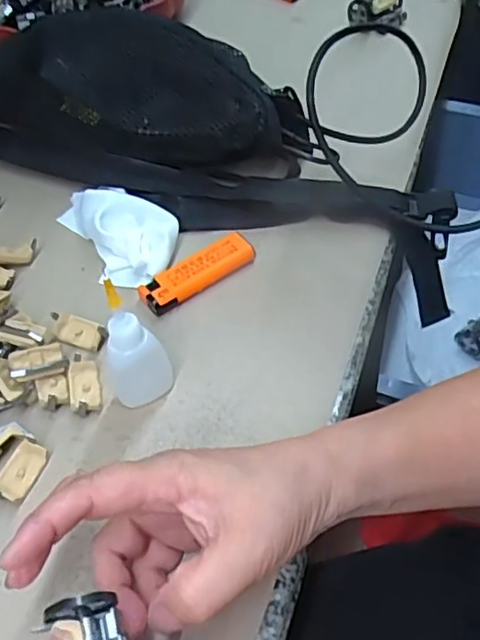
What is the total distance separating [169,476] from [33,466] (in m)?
0.114

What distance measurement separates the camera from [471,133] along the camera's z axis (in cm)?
75.0

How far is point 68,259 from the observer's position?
43.2 centimetres

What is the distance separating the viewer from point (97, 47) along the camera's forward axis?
1.422ft

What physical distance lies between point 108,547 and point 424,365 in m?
0.464

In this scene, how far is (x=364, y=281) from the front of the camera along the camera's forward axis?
40.8 centimetres

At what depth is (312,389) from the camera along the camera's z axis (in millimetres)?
363

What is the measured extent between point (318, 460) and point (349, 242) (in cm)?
19.8

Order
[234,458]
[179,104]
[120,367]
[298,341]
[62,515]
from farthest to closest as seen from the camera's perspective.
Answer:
[179,104]
[298,341]
[120,367]
[234,458]
[62,515]

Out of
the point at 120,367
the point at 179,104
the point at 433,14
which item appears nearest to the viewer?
the point at 120,367

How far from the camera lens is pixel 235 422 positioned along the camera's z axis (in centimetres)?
35.1

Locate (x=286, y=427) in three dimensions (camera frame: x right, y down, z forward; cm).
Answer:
(2.6, 6.1, 34.8)

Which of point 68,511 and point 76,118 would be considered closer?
point 68,511

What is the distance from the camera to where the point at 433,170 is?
0.789 m

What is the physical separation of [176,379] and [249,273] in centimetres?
9.3

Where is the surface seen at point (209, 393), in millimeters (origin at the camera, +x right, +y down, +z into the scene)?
(-18, 43, 363)

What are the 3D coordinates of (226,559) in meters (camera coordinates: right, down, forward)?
(-0.005, 0.093, 0.237)

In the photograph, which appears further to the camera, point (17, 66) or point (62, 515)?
point (17, 66)

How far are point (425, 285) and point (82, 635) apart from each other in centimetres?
38.5

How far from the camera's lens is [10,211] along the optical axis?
462 millimetres

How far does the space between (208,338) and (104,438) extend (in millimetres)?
90

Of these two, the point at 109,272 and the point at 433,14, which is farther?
the point at 433,14

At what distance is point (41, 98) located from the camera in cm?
43.5
